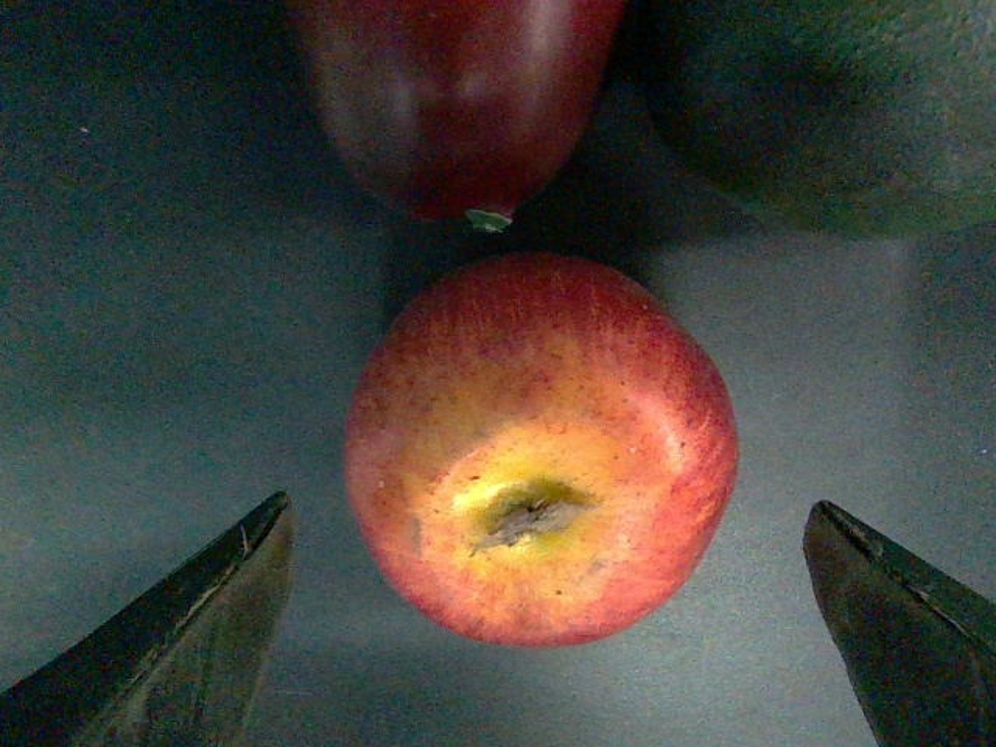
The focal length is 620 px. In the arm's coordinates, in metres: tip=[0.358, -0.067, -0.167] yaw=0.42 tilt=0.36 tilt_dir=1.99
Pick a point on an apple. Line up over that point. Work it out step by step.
Apple: pixel (542, 452)
Where the gripper would land: (545, 513)
Gap right in the image ≈ -0.001 m
Gap up in the image ≈ 0.010 m
Image right, in the arm's axes = (cos(yaw), sin(yaw)) = (cos(0.42), sin(0.42)) = (0.913, 0.408)
Image up, in the arm's axes = (-sin(yaw), cos(yaw)) = (-0.408, 0.913)
Move = gap right · image right + gap up · image up = -0.001 · (0.913, 0.408) + 0.010 · (-0.408, 0.913) = (-0.005, 0.009) m
New position = tip + move = (0.358, -0.067) + (-0.005, 0.009) = (0.353, -0.058) m
Length of the move = √((-0.005)² + 0.009²) = 0.010 m
Already lined up (within 0.02 m)? 0.010 < 0.02, so yes
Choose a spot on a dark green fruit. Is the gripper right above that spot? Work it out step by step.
Dark green fruit: pixel (825, 109)
Where the gripper would land: (545, 513)
Gap right in the image ≈ 0.041 m
Gap up in the image ≈ 0.064 m
Image right, in the arm's axes = (cos(yaw), sin(yaw)) = (cos(0.42), sin(0.42)) = (0.913, 0.408)
Image up, in the arm's axes = (-sin(yaw), cos(yaw)) = (-0.408, 0.913)
Move = gap right · image right + gap up · image up = 0.041 · (0.913, 0.408) + 0.064 · (-0.408, 0.913) = (0.011, 0.075) m
New position = tip + move = (0.358, -0.067) + (0.011, 0.075) = (0.369, 0.008) m
Length of the move = √(0.011² + 0.075²) = 0.076 m
Lined up (within 0.02 m)? 0.076 ≥ 0.02, so no
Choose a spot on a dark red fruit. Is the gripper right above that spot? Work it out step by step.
Dark red fruit: pixel (453, 100)
Where the gripper would land: (545, 513)
Gap right in the image ≈ -0.016 m
Gap up in the image ≈ 0.066 m
Image right, in the arm's axes = (cos(yaw), sin(yaw)) = (cos(0.42), sin(0.42)) = (0.913, 0.408)
Image up, in the arm's axes = (-sin(yaw), cos(yaw)) = (-0.408, 0.913)
Move = gap right · image right + gap up · image up = -0.016 · (0.913, 0.408) + 0.066 · (-0.408, 0.913) = (-0.042, 0.054) m
New position = tip + move = (0.358, -0.067) + (-0.042, 0.054) = (0.316, -0.013) m
Length of the move = √((-0.042)² + 0.054²) = 0.068 m
Lined up (within 0.02 m)? 0.068 ≥ 0.02, so no
